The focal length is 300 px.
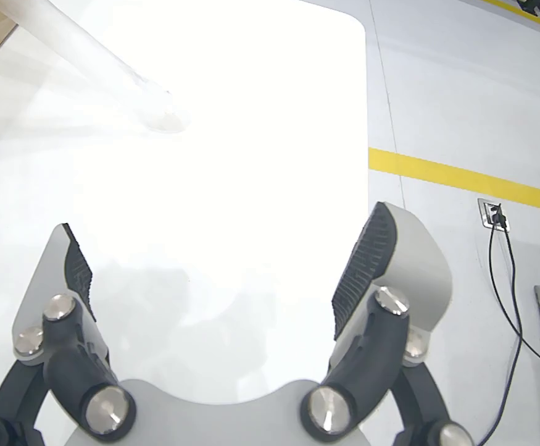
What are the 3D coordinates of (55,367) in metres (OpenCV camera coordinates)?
(-0.047, 0.032, 0.063)

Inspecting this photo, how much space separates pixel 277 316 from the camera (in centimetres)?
22.7

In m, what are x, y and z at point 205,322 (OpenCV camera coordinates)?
(-0.047, 0.072, 0.214)

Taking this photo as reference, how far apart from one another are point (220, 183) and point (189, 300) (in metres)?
0.10

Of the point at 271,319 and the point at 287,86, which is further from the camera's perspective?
the point at 287,86

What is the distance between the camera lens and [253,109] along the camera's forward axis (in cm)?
29.8

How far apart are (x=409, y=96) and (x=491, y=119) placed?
1.418ft

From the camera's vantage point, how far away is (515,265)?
1.15m

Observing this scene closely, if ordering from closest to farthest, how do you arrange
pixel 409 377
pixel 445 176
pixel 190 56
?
1. pixel 409 377
2. pixel 190 56
3. pixel 445 176

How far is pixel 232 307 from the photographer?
0.22 m

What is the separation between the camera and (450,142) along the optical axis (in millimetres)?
1311

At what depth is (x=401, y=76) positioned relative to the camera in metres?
1.37

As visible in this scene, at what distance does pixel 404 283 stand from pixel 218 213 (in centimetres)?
18.3

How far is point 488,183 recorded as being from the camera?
128.9 cm

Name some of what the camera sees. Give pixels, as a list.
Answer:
- clear strip (81, 53)
- black cable (500, 263)

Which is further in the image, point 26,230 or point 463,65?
point 463,65

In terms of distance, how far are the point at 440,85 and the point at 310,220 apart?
60.18 inches

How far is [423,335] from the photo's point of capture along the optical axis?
8.7 cm
